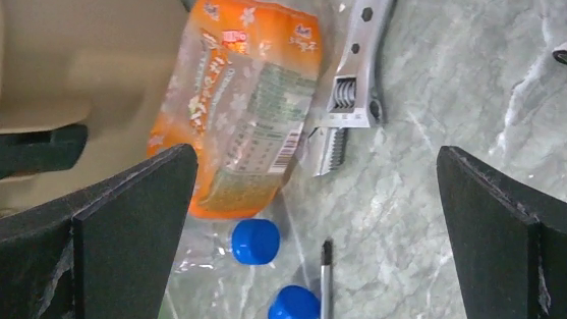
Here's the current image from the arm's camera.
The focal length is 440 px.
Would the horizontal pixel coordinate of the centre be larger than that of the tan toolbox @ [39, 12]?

yes

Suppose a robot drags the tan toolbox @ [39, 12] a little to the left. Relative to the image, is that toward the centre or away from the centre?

away from the centre

